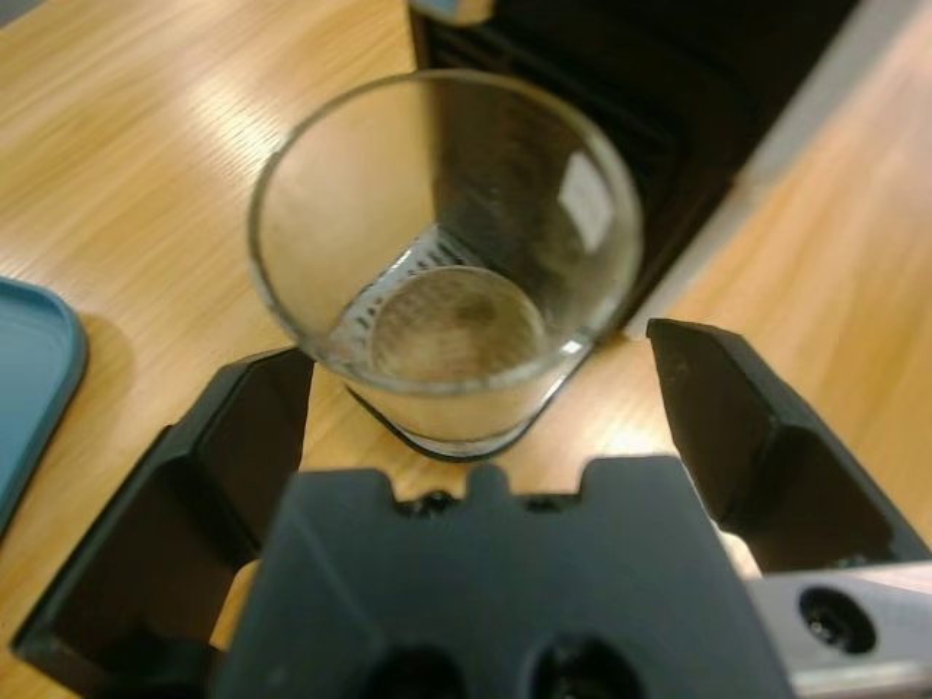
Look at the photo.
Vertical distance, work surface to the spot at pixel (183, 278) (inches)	0.0
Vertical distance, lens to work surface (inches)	6.8
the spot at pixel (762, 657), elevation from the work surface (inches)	5.1
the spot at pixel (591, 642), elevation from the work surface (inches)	5.0
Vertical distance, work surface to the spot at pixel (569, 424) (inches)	0.0
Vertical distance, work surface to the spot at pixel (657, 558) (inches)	4.9
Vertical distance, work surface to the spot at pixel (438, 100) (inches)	4.0
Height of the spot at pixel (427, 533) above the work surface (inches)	4.8
